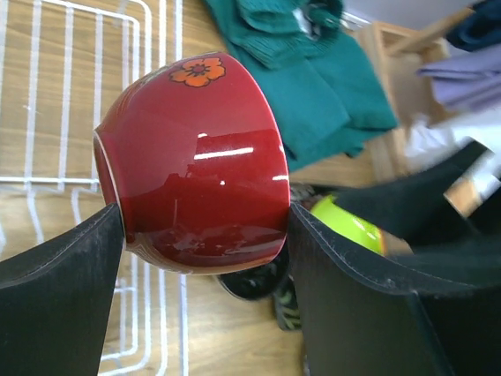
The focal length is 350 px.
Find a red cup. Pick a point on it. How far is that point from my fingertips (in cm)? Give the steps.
Where the fingertips would meet: at (206, 212), depth ≈ 14.9 cm
Red cup: at (190, 159), depth ≈ 12.9 cm
Forward = object depth − fingertip depth = 12.9 − 14.9 = -2.0 cm
Right of the fingertips ≈ -0.5 cm
Down from the fingertips ≈ -2.2 cm
Total distance = √(forward² + right² + down²) = √((-2.0)² + (-0.5)² + (-2.2)²) = 3.0 cm
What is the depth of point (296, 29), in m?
0.46
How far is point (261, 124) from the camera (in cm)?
13.5
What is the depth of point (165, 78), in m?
0.15
